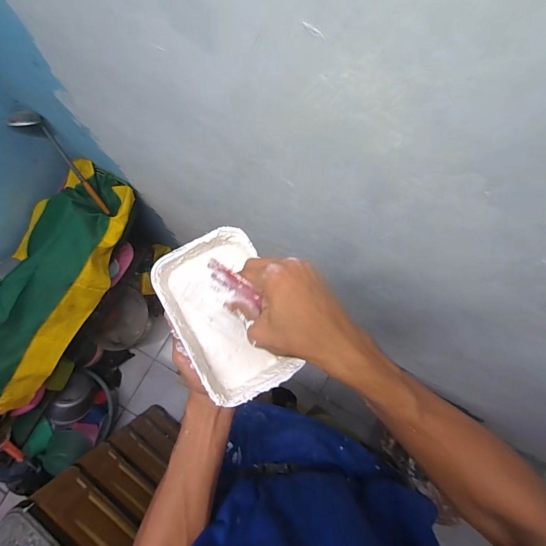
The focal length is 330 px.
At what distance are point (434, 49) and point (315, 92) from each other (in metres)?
0.12

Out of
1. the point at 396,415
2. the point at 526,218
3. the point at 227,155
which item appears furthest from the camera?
the point at 227,155

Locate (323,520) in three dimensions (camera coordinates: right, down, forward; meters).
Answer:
(0.049, 0.261, 0.368)

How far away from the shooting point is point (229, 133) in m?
0.50

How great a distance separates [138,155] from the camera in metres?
0.74

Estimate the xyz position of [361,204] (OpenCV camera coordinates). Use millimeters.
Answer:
(125, -104, 505)

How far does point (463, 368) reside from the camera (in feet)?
3.21

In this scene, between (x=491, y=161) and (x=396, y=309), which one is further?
(x=396, y=309)

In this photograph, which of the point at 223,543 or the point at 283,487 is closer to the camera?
the point at 223,543

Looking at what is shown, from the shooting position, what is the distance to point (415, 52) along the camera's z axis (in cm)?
26.9

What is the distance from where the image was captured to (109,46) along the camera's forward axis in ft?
1.43

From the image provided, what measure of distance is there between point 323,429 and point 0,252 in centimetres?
108.9

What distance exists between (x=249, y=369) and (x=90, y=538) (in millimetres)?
663

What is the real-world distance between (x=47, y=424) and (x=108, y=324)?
18.95 inches

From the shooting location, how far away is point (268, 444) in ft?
1.73

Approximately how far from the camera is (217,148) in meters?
0.55

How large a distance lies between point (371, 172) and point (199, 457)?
39.3 cm

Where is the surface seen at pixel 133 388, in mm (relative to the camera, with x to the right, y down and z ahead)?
(-767, 618, 1719)

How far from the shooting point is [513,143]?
31.0 centimetres

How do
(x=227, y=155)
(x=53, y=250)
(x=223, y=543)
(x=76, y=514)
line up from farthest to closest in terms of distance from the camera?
(x=53, y=250) → (x=76, y=514) → (x=227, y=155) → (x=223, y=543)

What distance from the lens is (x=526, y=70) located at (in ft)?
0.82

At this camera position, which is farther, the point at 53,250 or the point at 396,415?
the point at 53,250

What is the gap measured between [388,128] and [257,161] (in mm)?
228
